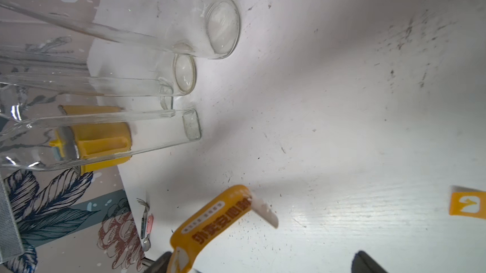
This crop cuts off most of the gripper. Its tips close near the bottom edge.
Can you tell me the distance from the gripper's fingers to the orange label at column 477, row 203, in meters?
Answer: It's 0.164 meters.
